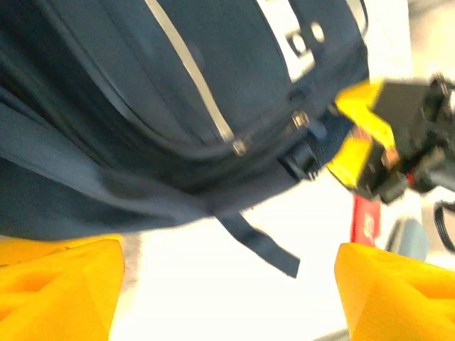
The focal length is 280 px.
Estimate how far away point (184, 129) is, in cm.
16.3
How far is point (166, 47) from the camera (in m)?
0.15
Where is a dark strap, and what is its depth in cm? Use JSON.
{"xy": [258, 241], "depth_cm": 28.4}
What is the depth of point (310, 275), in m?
0.34
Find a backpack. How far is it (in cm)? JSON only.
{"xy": [152, 114], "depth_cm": 15.2}
